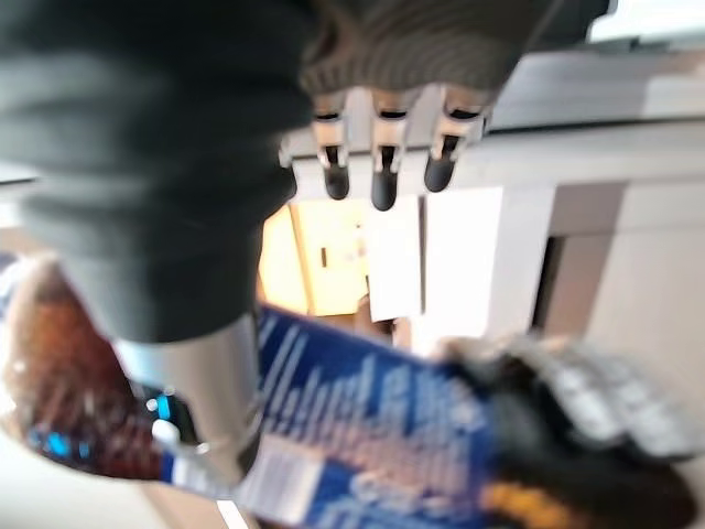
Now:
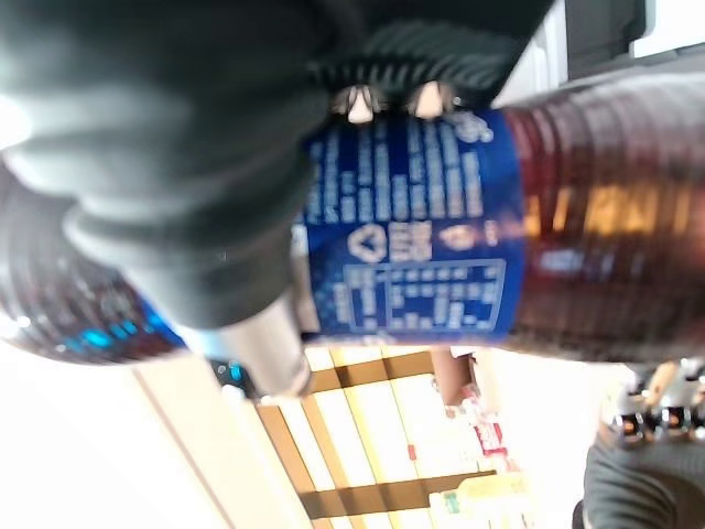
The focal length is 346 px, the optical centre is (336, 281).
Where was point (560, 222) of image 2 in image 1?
moved
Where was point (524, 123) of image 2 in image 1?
moved
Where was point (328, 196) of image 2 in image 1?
moved
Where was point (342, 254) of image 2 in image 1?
moved
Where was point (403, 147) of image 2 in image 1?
moved
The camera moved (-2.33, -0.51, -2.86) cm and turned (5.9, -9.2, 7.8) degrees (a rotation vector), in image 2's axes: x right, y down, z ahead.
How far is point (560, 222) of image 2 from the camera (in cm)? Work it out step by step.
In image 1: it moved, so can't triangulate
Depth by eye: about 6.7 cm
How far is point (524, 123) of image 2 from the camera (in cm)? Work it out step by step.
In image 1: it moved, so can't triangulate
Depth by eye: about 7.6 cm
